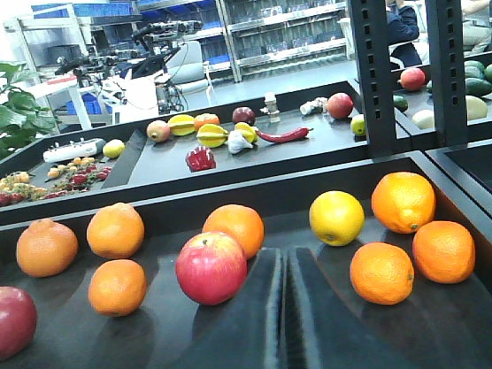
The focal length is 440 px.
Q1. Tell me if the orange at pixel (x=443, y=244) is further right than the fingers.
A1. yes

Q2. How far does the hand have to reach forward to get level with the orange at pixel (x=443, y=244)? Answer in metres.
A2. Around 0.352 m forward.

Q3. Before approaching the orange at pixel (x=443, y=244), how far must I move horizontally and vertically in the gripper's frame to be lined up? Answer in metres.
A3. The gripper should go 0.196 m right and 0.197 m down.

